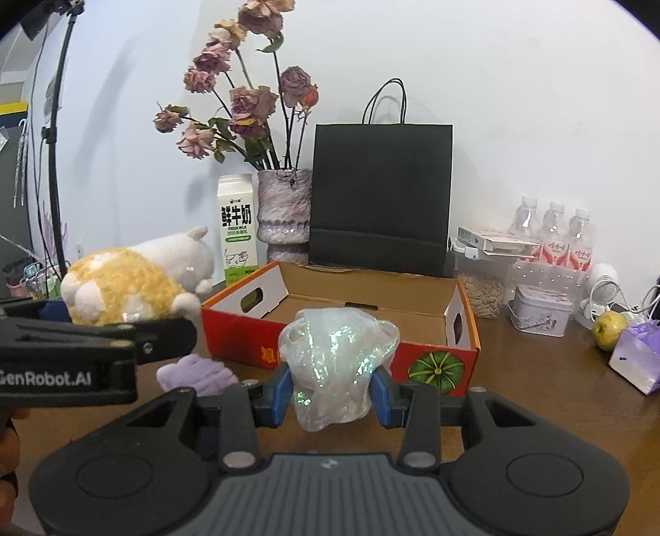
[request] the depth at point x=190, y=229 (millimeters)? Format: JSON
[reply] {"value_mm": 821}
[request] Where along the depth axis is point x=291, y=45, counting from the camera (millimeters)? Format: JSON
[reply] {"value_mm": 532}
[request] Give me the depth of point x=539, y=313. (Unit: millimeters) Format: JSON
[reply] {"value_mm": 429}
[request] Is point x=181, y=169 nearer to the point the photo was taken from than point x=287, y=369? Format: JSON
[reply] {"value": false}
[request] Depth-wise, point x=567, y=414 or point x=480, y=396: which comes first? Format: JSON
[reply] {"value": "point x=480, y=396"}
